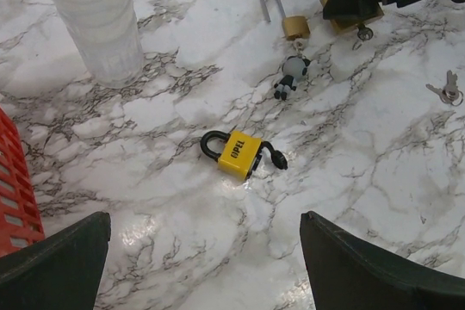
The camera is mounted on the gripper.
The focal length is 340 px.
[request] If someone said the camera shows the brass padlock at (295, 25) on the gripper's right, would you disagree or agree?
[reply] agree
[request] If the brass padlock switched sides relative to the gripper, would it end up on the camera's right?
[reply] no
